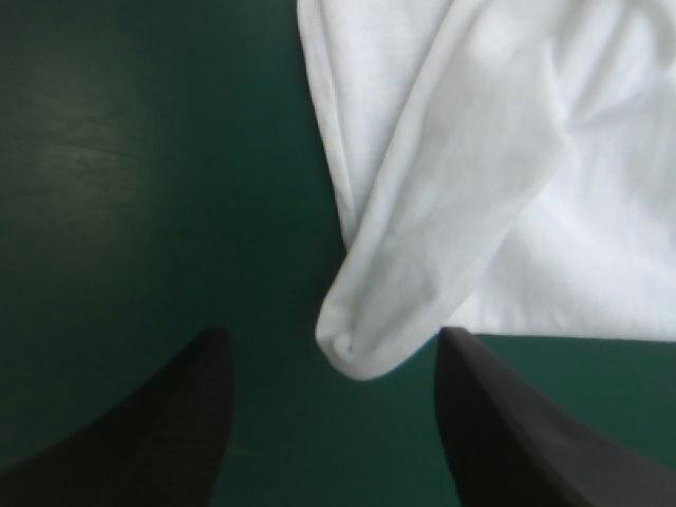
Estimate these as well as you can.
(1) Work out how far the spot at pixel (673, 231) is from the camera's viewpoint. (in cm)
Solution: 17.4 centimeters
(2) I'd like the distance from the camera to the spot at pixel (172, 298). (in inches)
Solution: 7.2 inches
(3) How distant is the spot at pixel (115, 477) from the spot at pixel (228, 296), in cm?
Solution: 12.2 centimeters
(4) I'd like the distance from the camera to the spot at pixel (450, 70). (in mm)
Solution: 144 millimeters
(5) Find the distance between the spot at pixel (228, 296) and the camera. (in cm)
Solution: 18.5 centimeters
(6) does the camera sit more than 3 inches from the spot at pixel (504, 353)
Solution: yep
